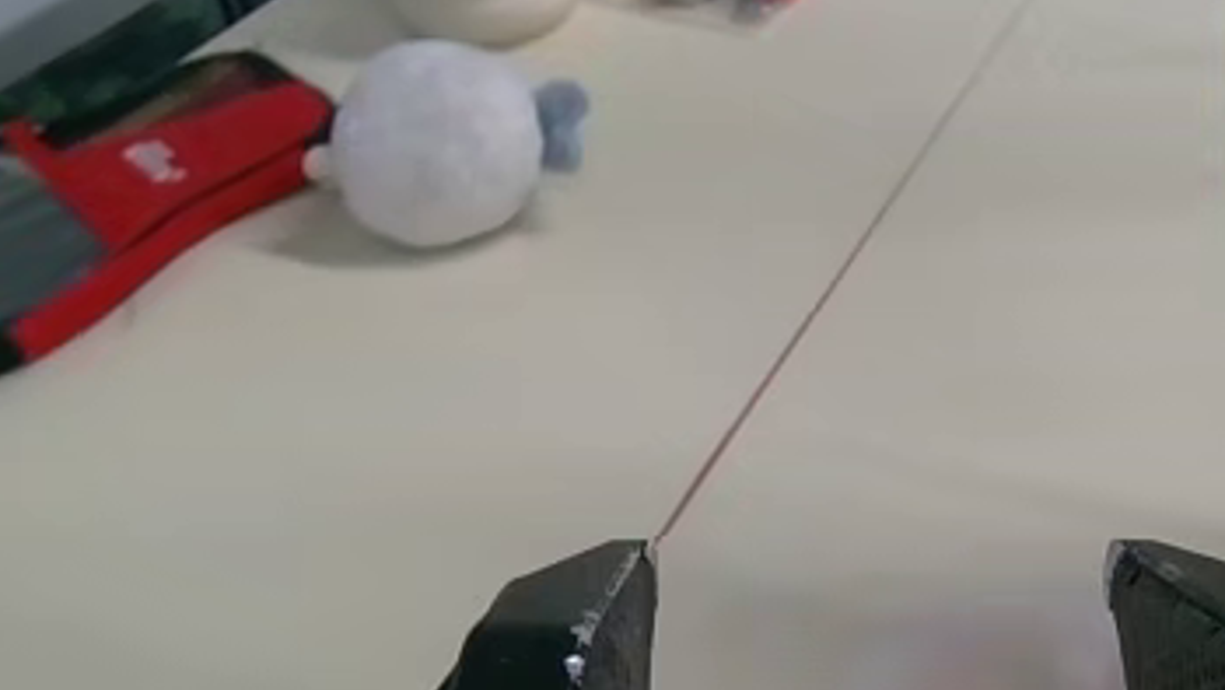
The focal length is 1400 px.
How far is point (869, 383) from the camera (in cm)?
45.9
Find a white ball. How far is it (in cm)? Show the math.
Location: (442, 145)
Opposite edges: (338, 113), (540, 184)
Size in the image = sqrt((540 - 338)^2 + (184 - 113)^2) = 214 px
Real size ≈ 7.8 cm
Distance from the camera = focal length * real size / size in the image = 1400 * 7.8 / 214 = 51.0 cm
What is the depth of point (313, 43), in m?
0.676
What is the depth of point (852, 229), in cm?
52.7
